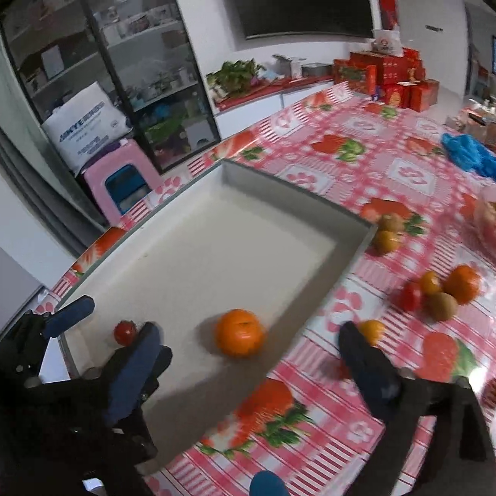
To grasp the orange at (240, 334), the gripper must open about 38mm.
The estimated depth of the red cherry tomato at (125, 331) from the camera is 190mm.
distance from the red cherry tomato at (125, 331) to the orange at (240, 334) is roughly 112mm
